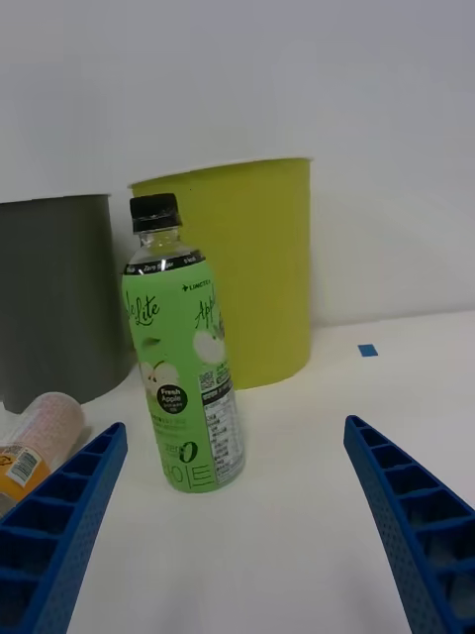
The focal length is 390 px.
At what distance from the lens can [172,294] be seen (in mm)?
234

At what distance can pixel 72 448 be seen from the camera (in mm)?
360

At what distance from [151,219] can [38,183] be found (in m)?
0.387

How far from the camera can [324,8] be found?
0.459 m

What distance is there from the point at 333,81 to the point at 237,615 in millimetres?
544

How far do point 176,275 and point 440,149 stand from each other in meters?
0.447

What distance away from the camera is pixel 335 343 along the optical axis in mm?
511

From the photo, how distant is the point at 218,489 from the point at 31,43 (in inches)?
22.14

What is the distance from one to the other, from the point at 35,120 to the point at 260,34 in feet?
1.013

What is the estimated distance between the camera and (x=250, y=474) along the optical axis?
29.4 centimetres

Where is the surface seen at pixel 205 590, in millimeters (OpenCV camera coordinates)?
(-17, 148, 209)

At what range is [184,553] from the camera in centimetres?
23.3

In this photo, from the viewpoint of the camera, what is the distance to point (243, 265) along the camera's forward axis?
0.378m

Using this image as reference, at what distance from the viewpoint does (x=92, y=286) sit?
1.410 feet

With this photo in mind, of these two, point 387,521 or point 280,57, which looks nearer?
point 387,521

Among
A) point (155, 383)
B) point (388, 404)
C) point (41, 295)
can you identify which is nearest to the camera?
point (155, 383)

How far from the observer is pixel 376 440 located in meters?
0.135

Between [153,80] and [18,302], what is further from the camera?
[153,80]

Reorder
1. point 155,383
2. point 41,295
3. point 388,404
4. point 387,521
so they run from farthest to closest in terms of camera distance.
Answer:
point 41,295 > point 388,404 > point 155,383 > point 387,521

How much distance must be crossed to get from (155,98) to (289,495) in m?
0.484

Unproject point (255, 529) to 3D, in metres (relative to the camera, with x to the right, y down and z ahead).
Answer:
(0.012, 0.134, 0.244)

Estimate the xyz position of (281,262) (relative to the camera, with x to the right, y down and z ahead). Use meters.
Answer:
(0.046, -0.056, 0.391)
